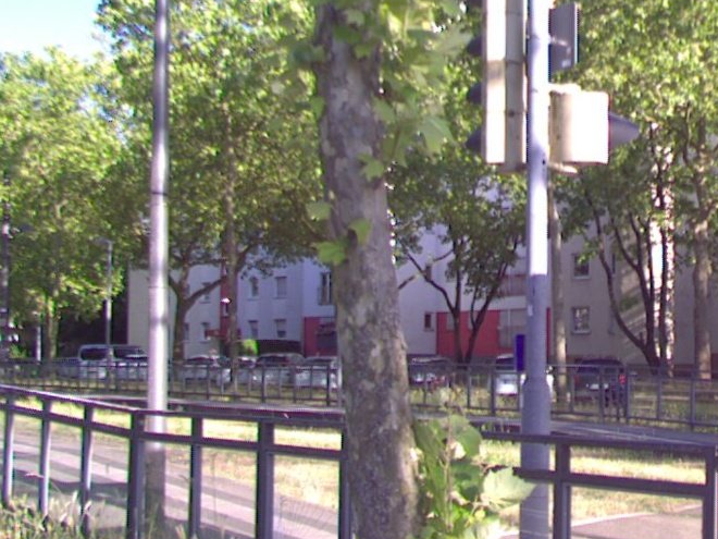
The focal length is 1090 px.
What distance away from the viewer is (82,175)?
4124 centimetres

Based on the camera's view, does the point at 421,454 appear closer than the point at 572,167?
No

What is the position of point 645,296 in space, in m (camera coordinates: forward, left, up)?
(41.04, -11.07, -0.95)

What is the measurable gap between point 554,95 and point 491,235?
34.9 metres

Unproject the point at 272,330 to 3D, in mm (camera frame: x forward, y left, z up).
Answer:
(75206, 5356, -3979)

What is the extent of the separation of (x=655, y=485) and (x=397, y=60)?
831cm

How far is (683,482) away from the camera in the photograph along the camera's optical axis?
11.2 meters

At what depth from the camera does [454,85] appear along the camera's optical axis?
357cm

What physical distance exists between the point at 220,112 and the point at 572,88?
2546 cm

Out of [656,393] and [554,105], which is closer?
[554,105]

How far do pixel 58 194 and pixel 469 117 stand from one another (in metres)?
15.0

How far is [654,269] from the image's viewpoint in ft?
155

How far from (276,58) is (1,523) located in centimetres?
595

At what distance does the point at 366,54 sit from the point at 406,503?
711 centimetres

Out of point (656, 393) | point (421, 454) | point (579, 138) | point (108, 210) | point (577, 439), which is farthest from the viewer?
point (108, 210)

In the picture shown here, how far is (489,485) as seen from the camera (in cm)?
1142

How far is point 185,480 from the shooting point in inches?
237

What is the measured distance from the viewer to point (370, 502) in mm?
9671

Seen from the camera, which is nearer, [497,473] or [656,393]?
[497,473]

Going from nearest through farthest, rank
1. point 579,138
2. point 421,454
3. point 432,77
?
point 432,77 → point 579,138 → point 421,454

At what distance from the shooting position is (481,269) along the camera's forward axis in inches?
1840

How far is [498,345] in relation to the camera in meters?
59.7

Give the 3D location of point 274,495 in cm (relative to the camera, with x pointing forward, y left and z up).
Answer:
(1051, 74, -206)
